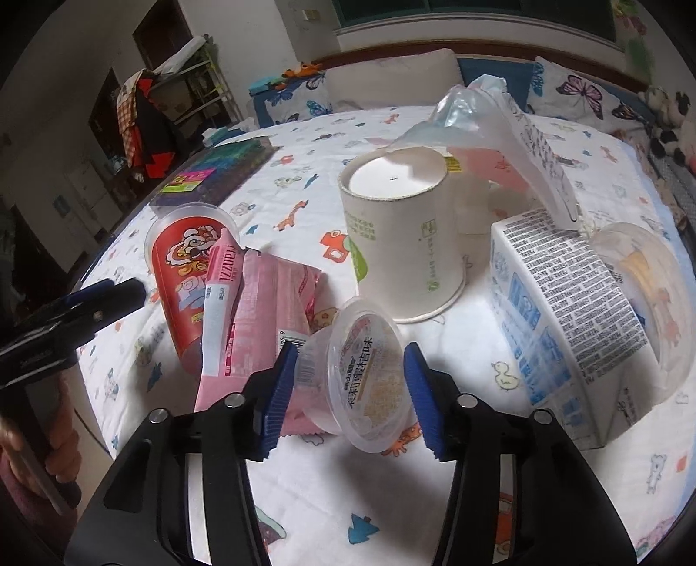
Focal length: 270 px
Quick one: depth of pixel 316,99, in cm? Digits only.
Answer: 107.4
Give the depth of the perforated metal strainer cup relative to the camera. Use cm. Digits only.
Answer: Perforated metal strainer cup not visible
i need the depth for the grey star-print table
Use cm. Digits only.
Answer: No grey star-print table in this image
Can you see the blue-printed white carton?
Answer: Yes
